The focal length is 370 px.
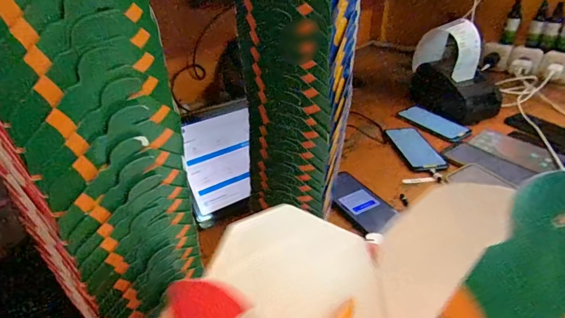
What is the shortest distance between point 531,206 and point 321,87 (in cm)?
27.7

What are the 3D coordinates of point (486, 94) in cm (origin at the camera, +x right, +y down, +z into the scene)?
(48.3, -15.2, 86.8)

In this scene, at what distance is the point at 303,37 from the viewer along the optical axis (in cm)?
32.5

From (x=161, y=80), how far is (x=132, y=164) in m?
0.057

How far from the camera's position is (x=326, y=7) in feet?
1.024

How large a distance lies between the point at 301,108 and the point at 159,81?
16.6 centimetres

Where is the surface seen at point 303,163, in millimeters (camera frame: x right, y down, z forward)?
(23, 6, 412)

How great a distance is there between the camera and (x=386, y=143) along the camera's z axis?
77.1 centimetres

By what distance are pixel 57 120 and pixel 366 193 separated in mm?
508

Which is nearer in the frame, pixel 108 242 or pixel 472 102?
pixel 108 242

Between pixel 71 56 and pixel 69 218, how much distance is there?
3.91 inches

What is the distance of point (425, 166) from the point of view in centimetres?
70.8

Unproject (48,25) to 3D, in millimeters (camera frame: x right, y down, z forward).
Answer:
(-112, -64, 175)

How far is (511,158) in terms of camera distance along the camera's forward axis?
0.715 metres

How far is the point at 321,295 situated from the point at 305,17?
0.233m

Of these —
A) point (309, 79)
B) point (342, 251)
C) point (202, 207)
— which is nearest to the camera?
point (342, 251)

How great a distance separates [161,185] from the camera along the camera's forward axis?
268 mm

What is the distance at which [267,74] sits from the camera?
36.5cm

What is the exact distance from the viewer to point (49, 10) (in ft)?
0.570

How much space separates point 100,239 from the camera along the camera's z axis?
9.68 inches

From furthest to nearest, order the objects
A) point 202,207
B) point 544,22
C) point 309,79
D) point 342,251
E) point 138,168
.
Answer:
point 544,22
point 202,207
point 309,79
point 138,168
point 342,251

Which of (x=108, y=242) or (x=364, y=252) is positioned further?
(x=108, y=242)
